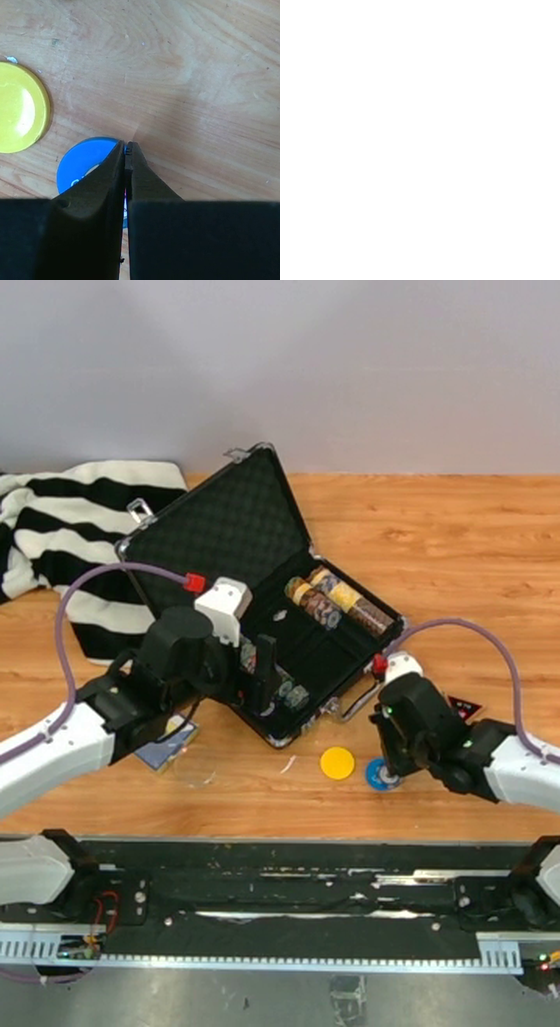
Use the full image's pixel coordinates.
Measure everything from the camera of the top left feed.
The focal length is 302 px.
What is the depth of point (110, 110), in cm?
16.1
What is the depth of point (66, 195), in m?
0.08
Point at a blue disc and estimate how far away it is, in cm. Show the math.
Location: (85, 162)
Edges: (57, 179), (109, 137)
Size in pixels = sqrt((109 - 57)^2 + (179 - 137)^2) = 67 px
Real size ≈ 3.8 cm
Distance = focal length * real size / size in pixels = 302 * 3.8 / 67 = 17.1 cm
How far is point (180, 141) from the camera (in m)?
0.16
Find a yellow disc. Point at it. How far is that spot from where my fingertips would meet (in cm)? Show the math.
Where the fingertips would meet: at (127, 149), depth ≈ 14.9 cm
Yellow disc: at (5, 107), depth ≈ 16.0 cm
Ahead = object depth - fingertip depth = 16.0 - 14.9 = 1.1 cm
Right of the fingertips ≈ -6.6 cm
Down from the fingertips ≈ -2.1 cm
Straight-line distance = sqrt(ahead^2 + right^2 + down^2) = sqrt(1.1^2 + (-6.6)^2 + (-2.1)^2) = 7.0 cm
